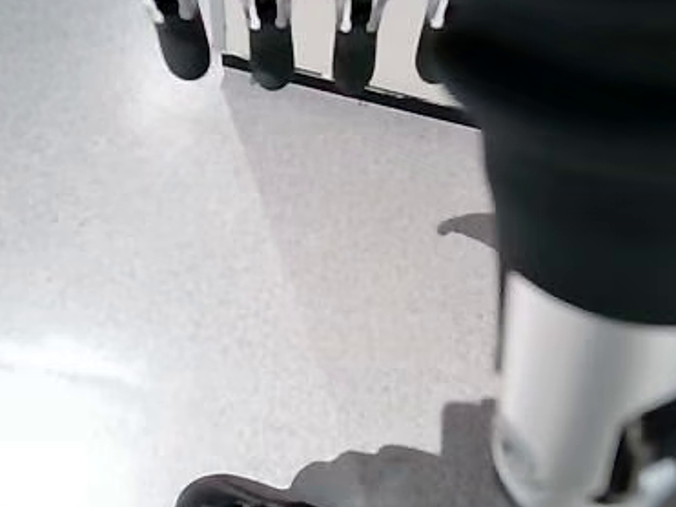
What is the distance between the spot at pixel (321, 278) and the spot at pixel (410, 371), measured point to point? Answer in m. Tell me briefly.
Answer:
distance from the spot at pixel (321, 278) to the spot at pixel (410, 371) is roughly 0.126 m
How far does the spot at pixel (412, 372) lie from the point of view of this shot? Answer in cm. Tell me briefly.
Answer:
The z-distance from the camera to the spot at pixel (412, 372) is 53.2 cm.
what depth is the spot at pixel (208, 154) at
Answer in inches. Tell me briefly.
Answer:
Seen from the camera, the spot at pixel (208, 154) lies at a depth of 23.5 in.
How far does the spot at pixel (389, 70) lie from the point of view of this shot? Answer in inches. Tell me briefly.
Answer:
The distance from the camera to the spot at pixel (389, 70) is 23.7 in.
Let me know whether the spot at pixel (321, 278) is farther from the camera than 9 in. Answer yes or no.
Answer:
yes
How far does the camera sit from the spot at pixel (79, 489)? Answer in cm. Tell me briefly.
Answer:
In this image, the depth of the spot at pixel (79, 489) is roughly 47.3 cm.
